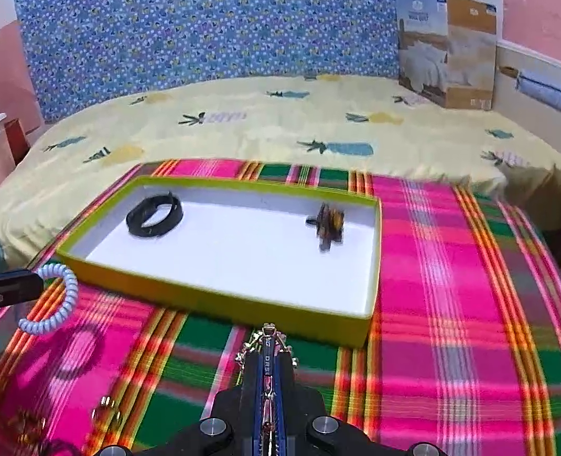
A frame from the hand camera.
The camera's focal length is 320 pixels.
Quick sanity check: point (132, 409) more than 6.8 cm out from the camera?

yes

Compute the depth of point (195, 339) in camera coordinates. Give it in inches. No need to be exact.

Maybe 8 in.

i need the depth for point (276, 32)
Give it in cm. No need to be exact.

Approximately 125 cm.

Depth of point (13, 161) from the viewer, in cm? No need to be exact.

Looks like 94 cm.

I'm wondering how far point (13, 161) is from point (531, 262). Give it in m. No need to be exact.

1.52 m

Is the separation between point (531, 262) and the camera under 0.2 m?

no

